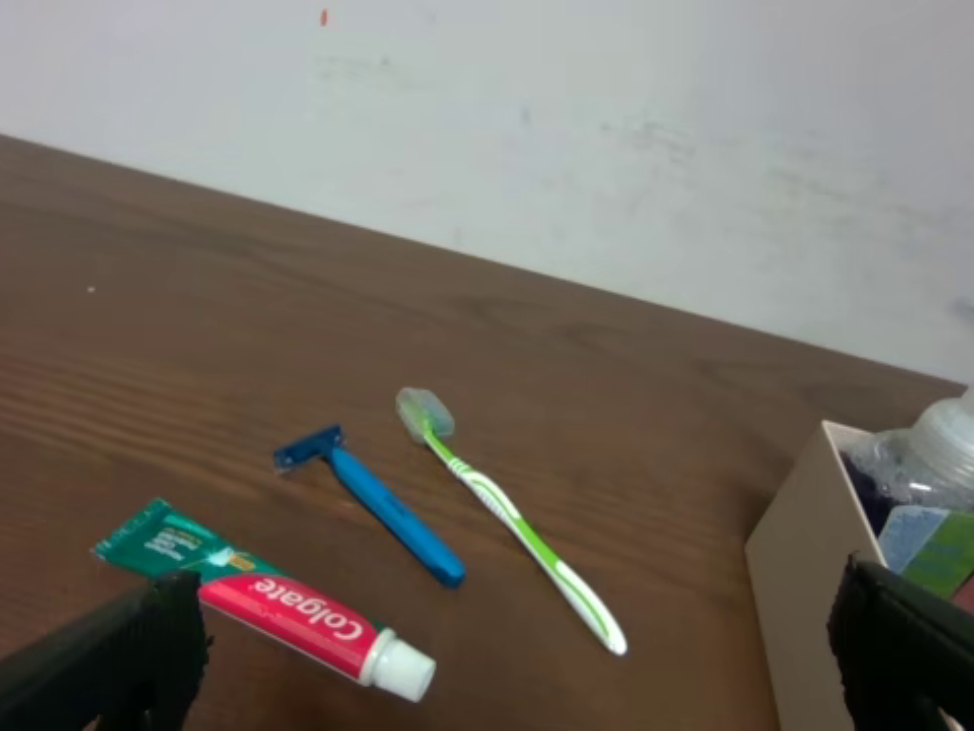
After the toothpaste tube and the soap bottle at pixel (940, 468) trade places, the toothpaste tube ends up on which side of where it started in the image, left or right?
right

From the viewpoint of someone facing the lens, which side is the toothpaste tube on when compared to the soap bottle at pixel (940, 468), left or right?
right

